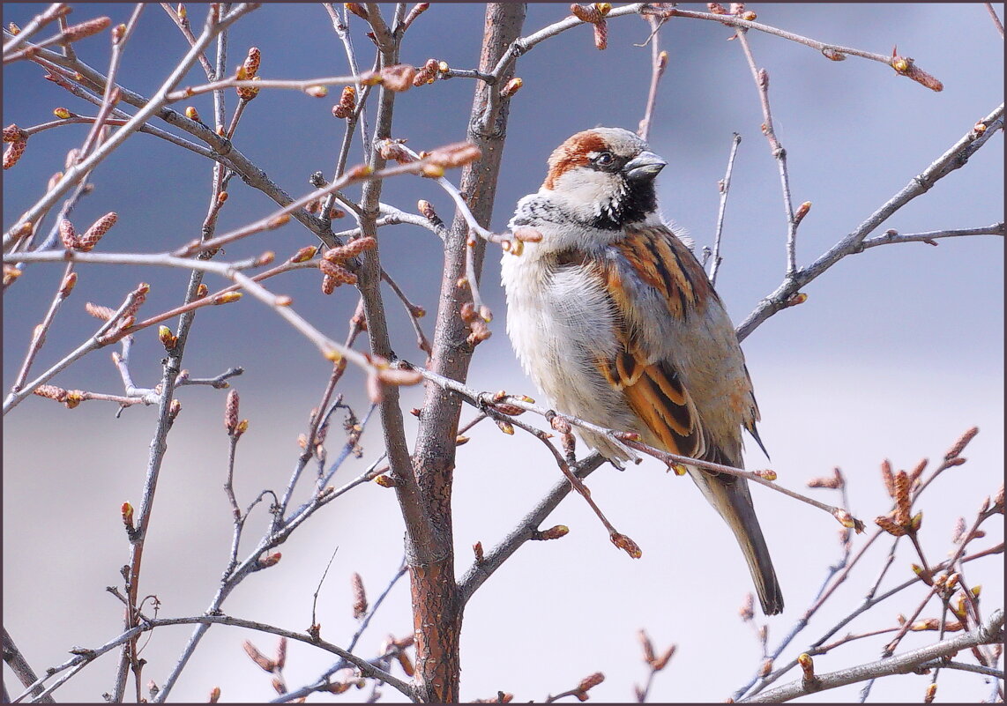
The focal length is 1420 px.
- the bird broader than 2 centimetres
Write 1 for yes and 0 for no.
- 1
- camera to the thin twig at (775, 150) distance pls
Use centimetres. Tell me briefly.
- That's 36.6 centimetres.
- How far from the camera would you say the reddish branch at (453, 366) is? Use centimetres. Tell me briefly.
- That's 34.5 centimetres.
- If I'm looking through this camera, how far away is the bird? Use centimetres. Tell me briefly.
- That's 39.6 centimetres.
